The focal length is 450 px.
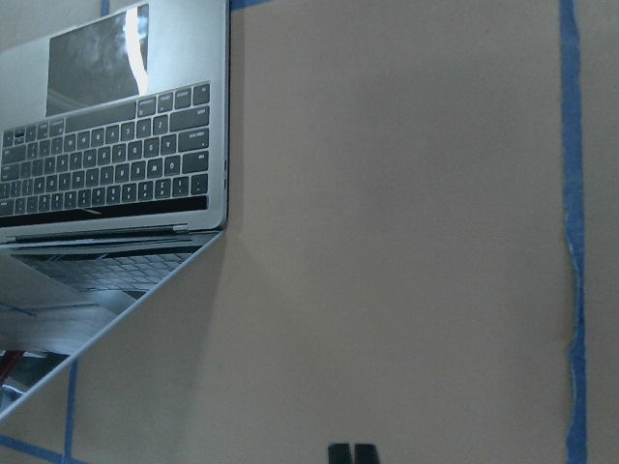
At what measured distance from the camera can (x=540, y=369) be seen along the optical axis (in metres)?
0.247

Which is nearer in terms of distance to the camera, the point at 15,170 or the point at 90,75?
the point at 90,75

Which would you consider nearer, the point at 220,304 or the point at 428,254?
the point at 428,254

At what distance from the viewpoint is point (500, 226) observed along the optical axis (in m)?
0.264

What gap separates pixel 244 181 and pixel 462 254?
0.557ft

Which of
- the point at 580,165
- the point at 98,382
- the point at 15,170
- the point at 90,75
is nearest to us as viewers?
the point at 580,165

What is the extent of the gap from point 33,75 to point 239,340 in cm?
36.2

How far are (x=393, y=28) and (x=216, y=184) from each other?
169 mm

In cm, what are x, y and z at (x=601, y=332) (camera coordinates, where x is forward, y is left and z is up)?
(23.7, -15.4, -5.4)

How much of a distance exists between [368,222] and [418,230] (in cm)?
3.4

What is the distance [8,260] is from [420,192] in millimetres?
423

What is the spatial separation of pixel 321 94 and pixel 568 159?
0.544ft

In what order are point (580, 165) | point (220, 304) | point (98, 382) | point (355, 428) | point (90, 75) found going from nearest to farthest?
point (580, 165), point (355, 428), point (220, 304), point (98, 382), point (90, 75)

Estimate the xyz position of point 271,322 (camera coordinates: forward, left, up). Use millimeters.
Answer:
(323, 28, -66)

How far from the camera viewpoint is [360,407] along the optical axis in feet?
0.947

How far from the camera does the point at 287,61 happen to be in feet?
1.111

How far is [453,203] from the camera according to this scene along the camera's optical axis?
10.88 inches

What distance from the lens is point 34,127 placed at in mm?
453

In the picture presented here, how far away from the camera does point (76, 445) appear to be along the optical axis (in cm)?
39.6

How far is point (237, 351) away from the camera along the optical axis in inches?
13.10

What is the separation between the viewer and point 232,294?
1.115 ft

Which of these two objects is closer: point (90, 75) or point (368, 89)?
point (368, 89)

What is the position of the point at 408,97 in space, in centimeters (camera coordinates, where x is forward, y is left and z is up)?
(29.5, -6.5, 8.8)
